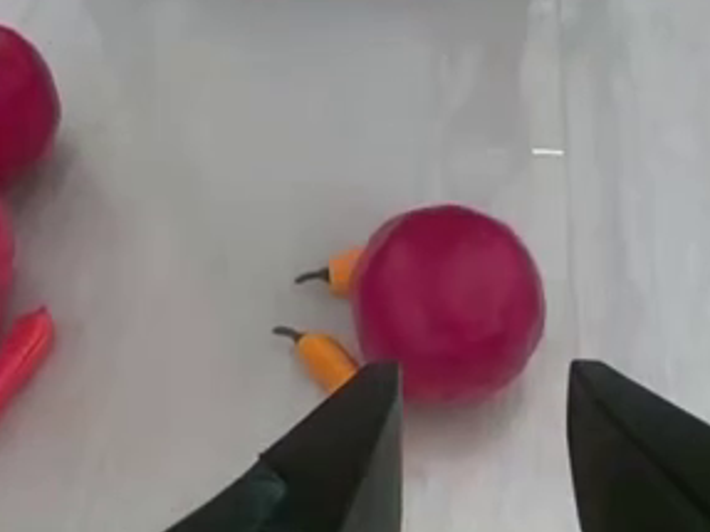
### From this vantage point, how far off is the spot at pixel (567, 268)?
That's 31.8 centimetres.

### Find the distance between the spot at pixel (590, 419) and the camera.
Depth: 9.3 centimetres.

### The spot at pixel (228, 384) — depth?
Estimated at 30.2 centimetres.

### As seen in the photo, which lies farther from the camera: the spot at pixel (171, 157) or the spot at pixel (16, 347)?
The spot at pixel (171, 157) sits farther back.

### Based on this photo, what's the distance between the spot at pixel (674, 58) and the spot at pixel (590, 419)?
Roughly 33.3 centimetres in a straight line.

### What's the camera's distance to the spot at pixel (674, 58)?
It's roughly 37.6 centimetres from the lens.

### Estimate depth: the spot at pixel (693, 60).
I'd say 37.4 centimetres.

